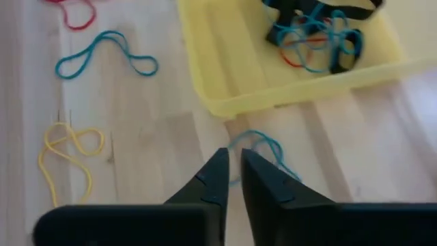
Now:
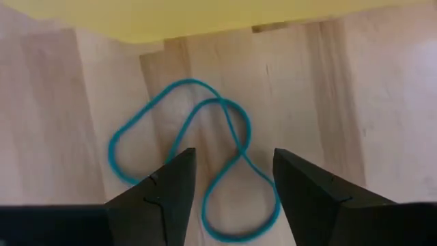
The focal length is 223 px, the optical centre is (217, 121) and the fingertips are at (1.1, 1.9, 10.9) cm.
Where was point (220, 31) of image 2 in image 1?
[260, 108]
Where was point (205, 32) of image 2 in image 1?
[254, 110]
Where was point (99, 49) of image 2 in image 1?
[204, 120]
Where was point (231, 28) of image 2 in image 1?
[265, 107]
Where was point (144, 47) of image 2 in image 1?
[225, 118]
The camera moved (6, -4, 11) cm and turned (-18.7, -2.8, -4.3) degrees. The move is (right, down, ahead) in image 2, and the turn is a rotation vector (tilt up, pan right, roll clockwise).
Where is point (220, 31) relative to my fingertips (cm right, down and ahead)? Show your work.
In image 1: (260, 108)
Lens distortion: small
Without the rotation = (260, 108) rotated by (18.7, 2.8, 4.3) degrees = (279, 34)
Disparity in x = 279 − 220 = 59 px
Pixels from centre = 279 − 217 = 62 px
Depth = (focal length × move right − pixels from centre × move ahead) / disparity = (223 × 6 − 62 × 11) / 59 = (1338 − 682) / 59 = 656 / 59 = 11.1 cm
Right of the camera = (x − centre x) × depth / focal length = (220 − 217) × 11.1 / 223 = 0.1 cm
Down from the camera = (y − centre y) × depth / focal length = (31 − 121) × 11.1 / 223 = -4.5 cm
From the fingertips = (right, down, depth) − fingertips = (0.1, -4.5, 11.1) − (1.1, 1.9, 10.9) = (-1.0, -6.4, 0.2) cm
Would closing now pinch that exact spot? no
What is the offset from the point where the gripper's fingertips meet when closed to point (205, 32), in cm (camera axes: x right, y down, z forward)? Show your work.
In image 1: (254, 110)
Lens distortion: small
Without the rotation = (254, 110) rotated by (18.7, 2.8, 4.3) degrees = (272, 36)
Disparity in x = 272 − 205 = 67 px
Pixels from centre = 272 − 217 = 55 px
Depth = (focal length × move right − pixels from centre × move ahead) / disparity = (223 × 6 − 55 × 11) / 67 = (1338 − 605) / 67 = 733 / 67 = 10.9 cm
Right of the camera = (x − centre x) × depth / focal length = (205 − 217) × 10.9 / 223 = -0.6 cm
Down from the camera = (y − centre y) × depth / focal length = (32 − 121) × 10.9 / 223 = -4.4 cm
From the fingertips = (right, down, depth) − fingertips = (-0.6, -4.4, 10.9) − (1.1, 1.9, 10.9) = (-1.7, -6.3, 0.0) cm
Would closing now pinch that exact spot? no
